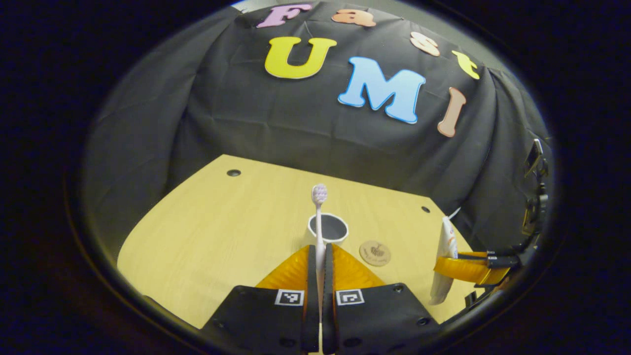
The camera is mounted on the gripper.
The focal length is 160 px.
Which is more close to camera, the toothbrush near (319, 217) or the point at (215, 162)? the toothbrush near (319, 217)
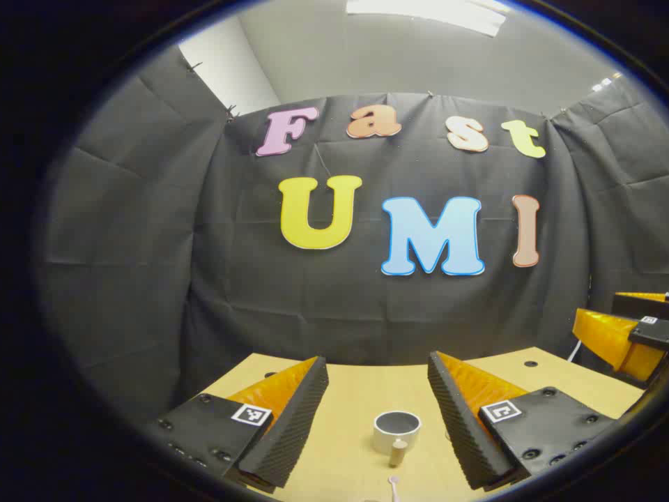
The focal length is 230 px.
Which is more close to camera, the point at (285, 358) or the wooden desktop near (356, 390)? the wooden desktop near (356, 390)
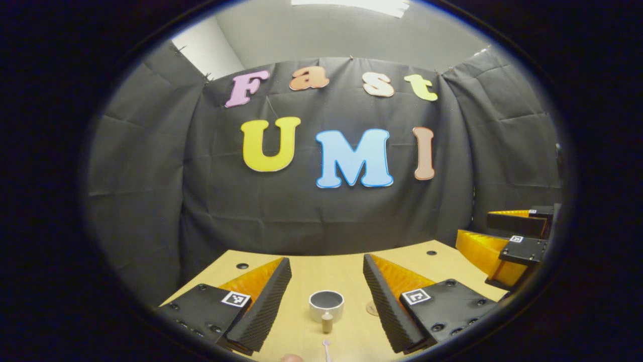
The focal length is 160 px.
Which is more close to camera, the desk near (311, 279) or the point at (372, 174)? the desk near (311, 279)
